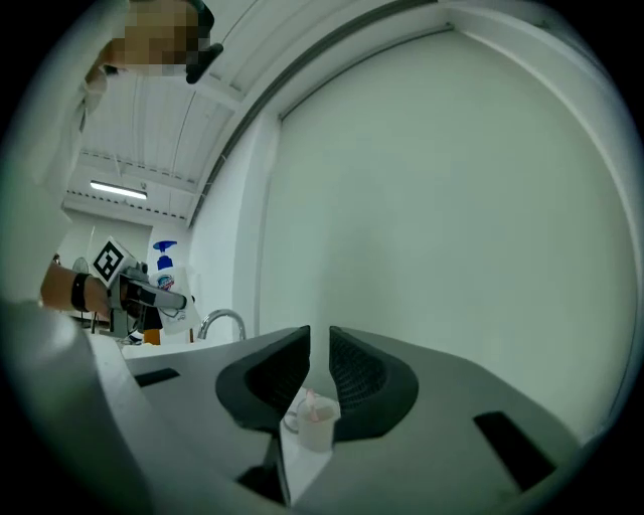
<question>Give me the range from the camera to the spot at pixel (374, 213). Measure in centimetres. Roughly is fine. Number only.</question>
<answer>42</answer>
<question>Give me the range from the camera to the spot at pixel (326, 301). Measure in centimetres. Roughly is fine. Number only.</question>
<answer>48</answer>
<question>Give me the range from the camera to the spot at pixel (204, 252). Measure in centimetres. Roughly is fine. Number only.</question>
<answer>124</answer>
<question>Give me the range from the camera to the spot at pixel (390, 267). Measure in centimetres. Roughly is fine. Number only.</question>
<answer>37</answer>
